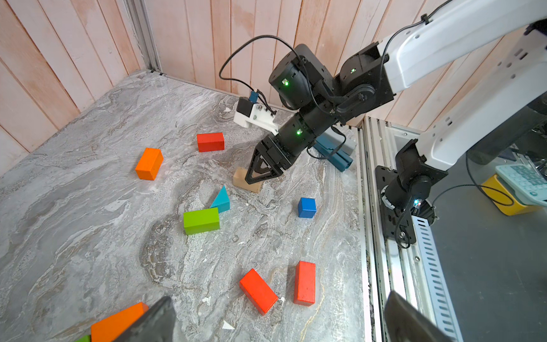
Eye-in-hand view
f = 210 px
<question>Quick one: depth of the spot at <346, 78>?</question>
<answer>0.322 meters</answer>
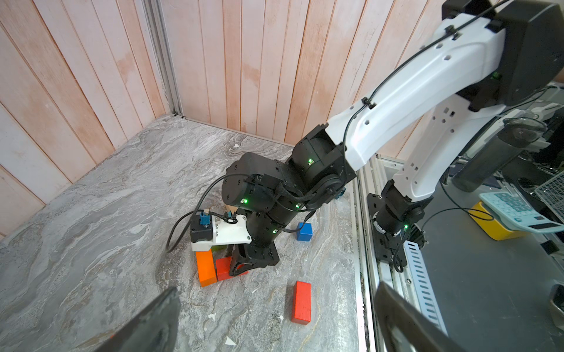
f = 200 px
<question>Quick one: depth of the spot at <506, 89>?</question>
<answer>0.240 meters</answer>
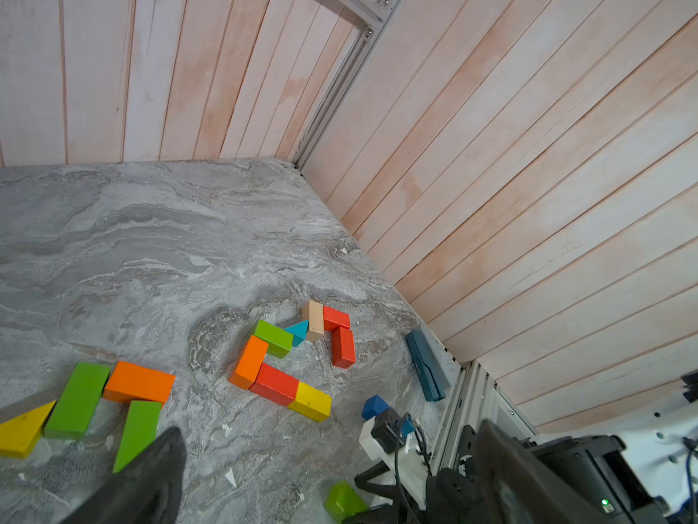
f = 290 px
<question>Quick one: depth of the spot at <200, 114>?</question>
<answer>0.533 meters</answer>
